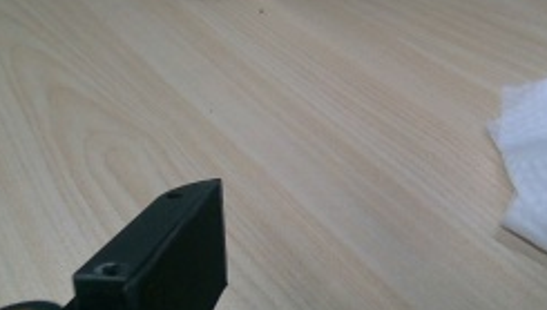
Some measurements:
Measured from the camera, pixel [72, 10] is 25.9 cm away.
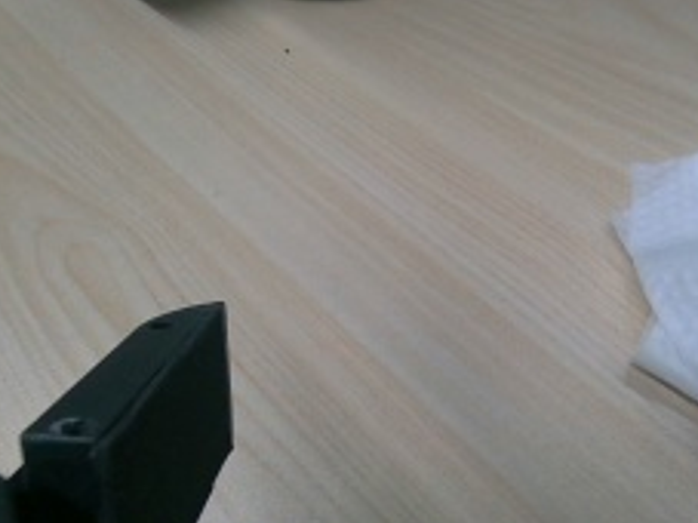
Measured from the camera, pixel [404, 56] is 20.9 cm away.
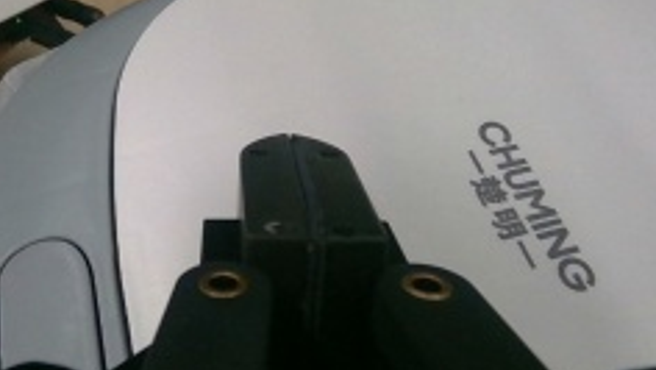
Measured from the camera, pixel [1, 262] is 11.4 cm away.
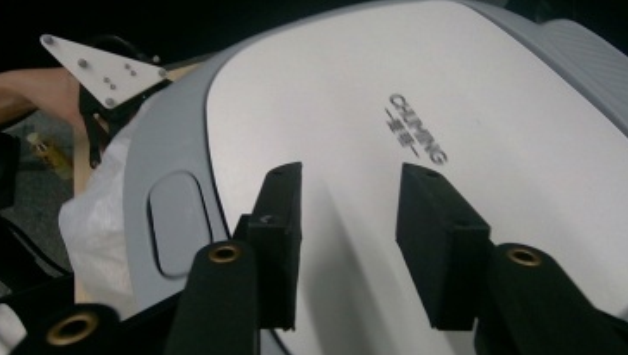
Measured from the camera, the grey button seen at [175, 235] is 12.9 cm away.
